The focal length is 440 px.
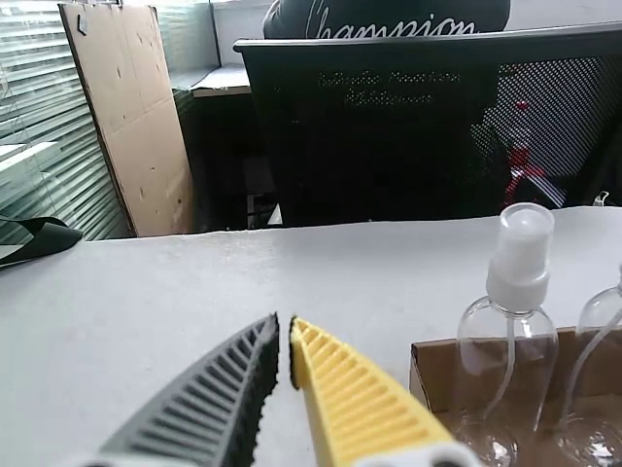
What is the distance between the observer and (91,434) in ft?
1.04

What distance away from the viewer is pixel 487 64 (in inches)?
21.84

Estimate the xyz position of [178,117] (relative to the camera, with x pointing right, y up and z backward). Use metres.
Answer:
(-0.551, 0.499, -1.850)

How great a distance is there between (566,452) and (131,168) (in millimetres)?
1453

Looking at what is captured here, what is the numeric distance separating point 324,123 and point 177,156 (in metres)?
1.34

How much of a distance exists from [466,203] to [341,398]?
66.5 cm

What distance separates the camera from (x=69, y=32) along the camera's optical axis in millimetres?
1151

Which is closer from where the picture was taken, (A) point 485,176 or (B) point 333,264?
(B) point 333,264

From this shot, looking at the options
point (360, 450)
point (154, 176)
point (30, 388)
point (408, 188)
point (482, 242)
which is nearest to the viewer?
point (360, 450)

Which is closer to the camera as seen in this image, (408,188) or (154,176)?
(408,188)

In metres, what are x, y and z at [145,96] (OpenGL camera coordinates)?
(-0.577, 0.489, -1.550)

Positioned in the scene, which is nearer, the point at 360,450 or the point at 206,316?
the point at 360,450

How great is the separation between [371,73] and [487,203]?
295mm

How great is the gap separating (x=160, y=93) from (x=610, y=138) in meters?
1.51

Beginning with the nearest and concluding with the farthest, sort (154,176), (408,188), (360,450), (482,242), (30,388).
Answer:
(360,450) < (30,388) < (482,242) < (408,188) < (154,176)

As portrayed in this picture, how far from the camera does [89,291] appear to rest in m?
0.48

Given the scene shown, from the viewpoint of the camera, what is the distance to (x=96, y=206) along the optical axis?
1301mm

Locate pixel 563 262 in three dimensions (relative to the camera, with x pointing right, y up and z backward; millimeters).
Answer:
(278, -29, -482)

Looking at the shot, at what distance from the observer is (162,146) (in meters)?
1.70

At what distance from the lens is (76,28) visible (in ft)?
3.81

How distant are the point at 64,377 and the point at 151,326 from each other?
79 mm

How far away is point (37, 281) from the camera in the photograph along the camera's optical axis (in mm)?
509

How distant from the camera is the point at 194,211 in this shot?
1993mm
